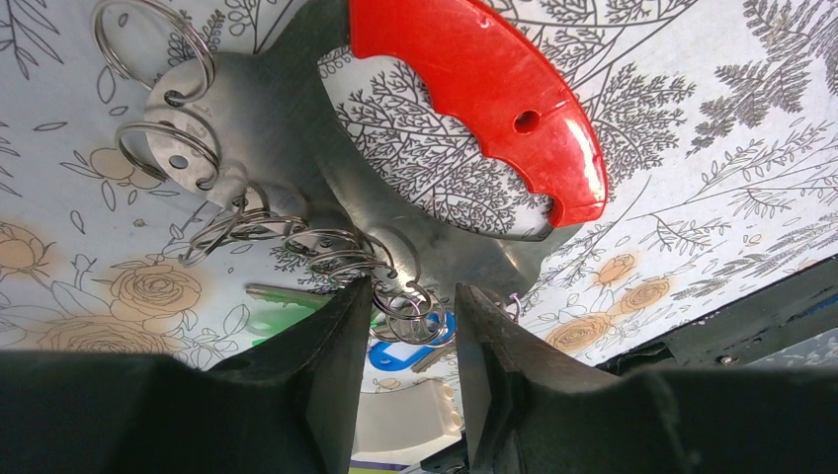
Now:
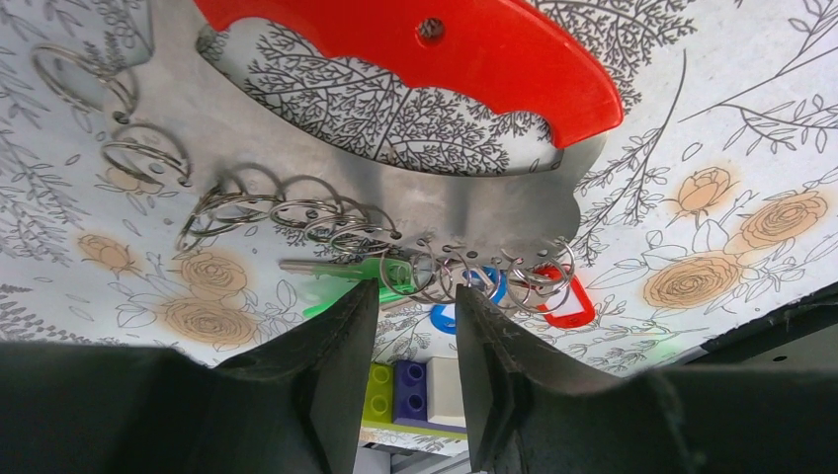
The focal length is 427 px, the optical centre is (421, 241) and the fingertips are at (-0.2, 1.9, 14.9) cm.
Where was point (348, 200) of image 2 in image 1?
[366, 237]
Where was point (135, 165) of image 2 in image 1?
[152, 152]
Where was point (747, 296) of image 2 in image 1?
[603, 347]
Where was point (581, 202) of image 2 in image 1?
[543, 266]
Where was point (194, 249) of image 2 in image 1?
[153, 259]
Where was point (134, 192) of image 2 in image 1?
[117, 181]
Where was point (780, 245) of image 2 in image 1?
[635, 312]
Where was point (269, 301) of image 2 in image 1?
[209, 326]
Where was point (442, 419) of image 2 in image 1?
[365, 455]
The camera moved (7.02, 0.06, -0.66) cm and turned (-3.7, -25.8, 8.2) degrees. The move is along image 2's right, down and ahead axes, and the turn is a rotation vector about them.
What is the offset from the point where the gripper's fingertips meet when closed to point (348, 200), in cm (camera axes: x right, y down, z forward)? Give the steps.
Same point in image 1: (366, 237)
Lens distortion: small
Without the rotation = (366, 237) rotated by (3.7, 25.8, -8.2) degrees = (561, 202)
Disparity in x = 561 - 348 = 213 px
Pixels from centre = 561 - 421 = 140 px
Depth = (focal length · move right - pixels from centre · move ahead) / disparity = (427 · 7.02 - 140 · (-0.66)) / 213 = (2997.54 - (-92.4)) / 213 = 3089.94 / 213 = 14.5 cm
Right of the camera = (x - centre x) · depth / focal length = (348 - 421) · 14.5 / 427 = -2.5 cm
Down from the camera = (y - centre y) · depth / focal length = (200 - 241) · 14.5 / 427 = -1.4 cm
Offset = (right, down, depth) - fingertips = (-2.5, -1.4, 14.5) - (-0.2, 1.9, 14.9) = (-2.3, -3.3, -0.4) cm
Would closing now pinch that exact spot? no
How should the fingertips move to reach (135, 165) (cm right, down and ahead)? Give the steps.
Same point in image 1: (152, 152)
Lens distortion: small
Without the rotation = (152, 152) rotated by (3.7, 25.8, -8.2) degrees = (361, 160)
Disparity in x = 361 - 135 = 226 px
Pixels from centre = 361 - 421 = -60 px
Depth = (focal length · move right - pixels from centre · move ahead) / disparity = (427 · 7.02 - (-60) · (-0.66)) / 226 = (2997.54 - 39.6) / 226 = 2957.94 / 226 = 13.1 cm
Right of the camera = (x - centre x) · depth / focal length = (135 - 421) · 13.1 / 427 = -8.8 cm
Down from the camera = (y - centre y) · depth / focal length = (165 - 241) · 13.1 / 427 = -2.3 cm
Offset = (right, down, depth) - fingertips = (-8.8, -2.3, 13.1) - (-0.2, 1.9, 14.9) = (-8.6, -4.2, -1.8) cm
Would closing now pinch that exact spot? no
